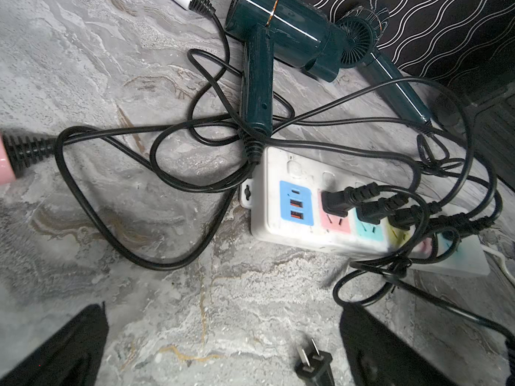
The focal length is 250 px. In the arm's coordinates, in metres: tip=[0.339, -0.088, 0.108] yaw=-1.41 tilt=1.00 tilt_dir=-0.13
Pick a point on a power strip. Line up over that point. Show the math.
Power strip: pixel (298, 207)
Spot straight below the gripper: (170, 316)
Gap right in the image ≈ 0.099 m
Gap up in the image ≈ 0.079 m
Image right, in the arm's axes = (cos(yaw), sin(yaw)) = (cos(-1.41), sin(-1.41)) = (0.160, -0.987)
Image up, in the arm's axes = (-sin(yaw), cos(yaw)) = (0.987, 0.160)
Move = gap right * image right + gap up * image up = 0.099 * (0.160, -0.987) + 0.079 * (0.987, 0.160) = (0.094, -0.085) m
Target = tip + move = (0.339, -0.088) + (0.094, -0.085) = (0.433, -0.173) m
Length of the move = sqrt(0.094^2 + (-0.085)^2) = 0.127 m
Lined up before moving (within 0.02 m)? 0.127 >= 0.02, so no
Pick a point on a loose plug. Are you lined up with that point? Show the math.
Loose plug: pixel (314, 364)
Spot straight below the gripper: (170, 316)
Gap right in the image ≈ 0.111 m
Gap up in the image ≈ -0.032 m
Image right, in the arm's axes = (cos(yaw), sin(yaw)) = (cos(-1.41), sin(-1.41)) = (0.160, -0.987)
Image up, in the arm's axes = (-sin(yaw), cos(yaw)) = (0.987, 0.160)
Move = gap right * image right + gap up * image up = 0.111 * (0.160, -0.987) + (-0.032) * (0.987, 0.160) = (-0.014, -0.115) m
Target = tip + move = (0.339, -0.088) + (-0.014, -0.115) = (0.325, -0.203) m
Length of the move = sqrt((-0.014)^2 + (-0.115)^2) = 0.116 m
Lined up (within 0.02 m)? 0.116 >= 0.02, so no
